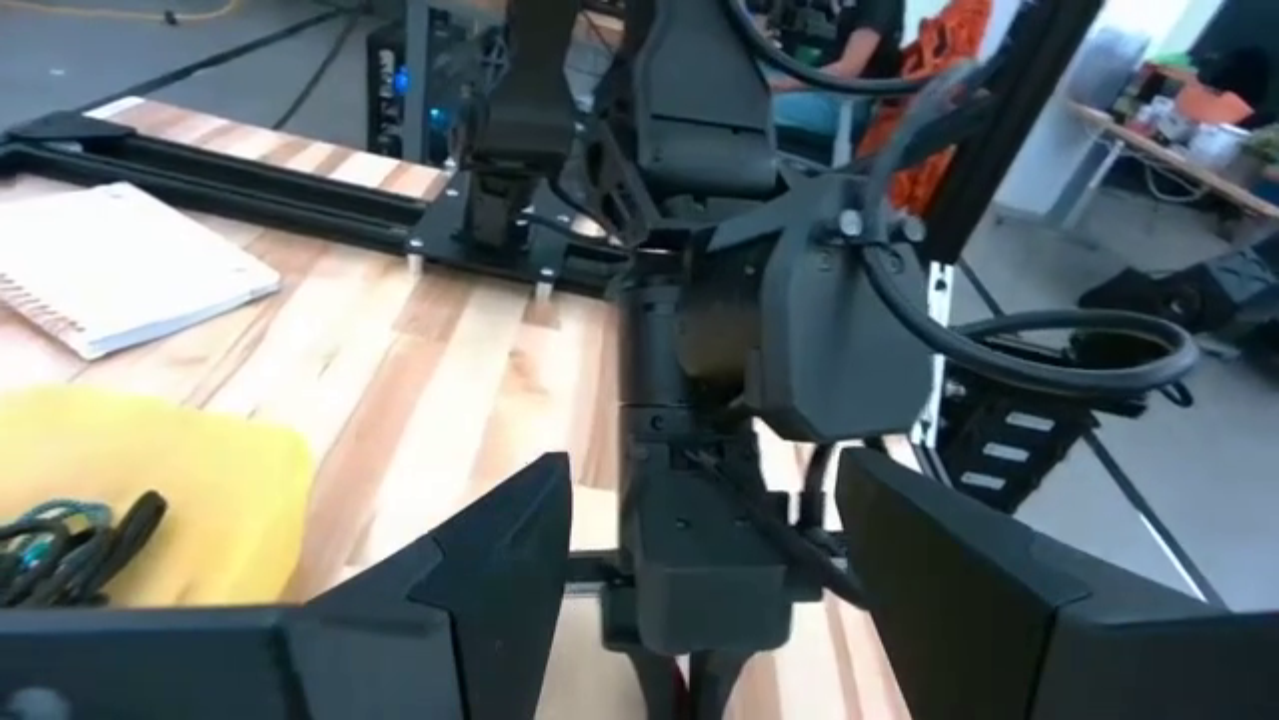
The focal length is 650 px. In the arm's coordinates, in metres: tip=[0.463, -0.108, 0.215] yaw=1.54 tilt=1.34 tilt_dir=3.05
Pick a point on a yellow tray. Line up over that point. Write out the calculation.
Yellow tray: at (100, 447)
Where the gripper would land: below the image
Offset right in the image ≈ -0.222 m
Offset up in the image ≈ 0.141 m
Image right, in the arm's axes = (cos(yaw), sin(yaw)) = (cos(1.54), sin(1.54)) = (0.031, 1.000)
Image up, in the arm's axes = (-sin(yaw), cos(yaw)) = (-1.000, 0.031)
Move = offset right · image right + offset up · image up = -0.222 · (0.031, 1.000) + 0.141 · (-1.000, 0.031) = (-0.148, -0.218) m
New position = tip + move = (0.463, -0.108) + (-0.148, -0.218) = (0.315, -0.326) m
Distance to move = √((-0.148)² + (-0.218)²) = 0.263 m
Lined up before the move (within 0.02 m)? 0.263 ≥ 0.02, so no
